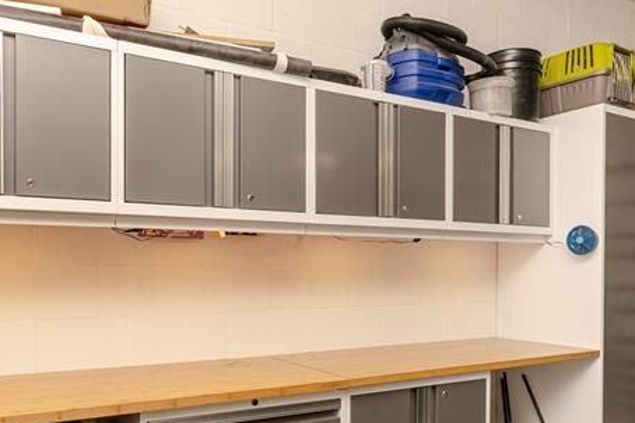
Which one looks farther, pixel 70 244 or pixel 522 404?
pixel 522 404

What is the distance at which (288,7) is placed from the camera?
306cm

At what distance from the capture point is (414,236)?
9.18ft

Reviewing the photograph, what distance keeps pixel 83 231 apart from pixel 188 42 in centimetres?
82

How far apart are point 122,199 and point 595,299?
235 centimetres

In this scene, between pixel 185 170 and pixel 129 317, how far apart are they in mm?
690

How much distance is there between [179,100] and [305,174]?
559 millimetres

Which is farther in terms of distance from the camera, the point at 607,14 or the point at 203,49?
the point at 607,14

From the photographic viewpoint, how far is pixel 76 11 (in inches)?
85.4

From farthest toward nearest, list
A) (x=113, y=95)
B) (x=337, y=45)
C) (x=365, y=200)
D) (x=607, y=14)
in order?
1. (x=607, y=14)
2. (x=337, y=45)
3. (x=365, y=200)
4. (x=113, y=95)

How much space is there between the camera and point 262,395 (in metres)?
1.95

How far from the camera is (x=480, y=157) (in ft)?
9.90

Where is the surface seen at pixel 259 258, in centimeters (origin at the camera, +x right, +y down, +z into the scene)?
(-27, 23, 279)

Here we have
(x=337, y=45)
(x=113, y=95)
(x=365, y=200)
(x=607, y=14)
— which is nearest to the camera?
(x=113, y=95)

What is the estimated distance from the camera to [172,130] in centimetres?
220

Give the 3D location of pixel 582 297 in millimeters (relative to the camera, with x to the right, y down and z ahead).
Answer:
(1370, 458, 3142)

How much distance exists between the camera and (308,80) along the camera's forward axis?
2.52 m

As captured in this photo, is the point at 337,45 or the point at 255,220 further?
the point at 337,45

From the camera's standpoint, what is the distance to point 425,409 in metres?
2.40

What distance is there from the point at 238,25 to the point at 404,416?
1869 millimetres

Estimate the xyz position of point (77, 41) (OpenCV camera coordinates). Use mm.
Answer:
(-780, -536, 2058)

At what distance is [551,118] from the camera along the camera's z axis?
337 cm

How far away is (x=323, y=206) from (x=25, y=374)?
1.32 meters
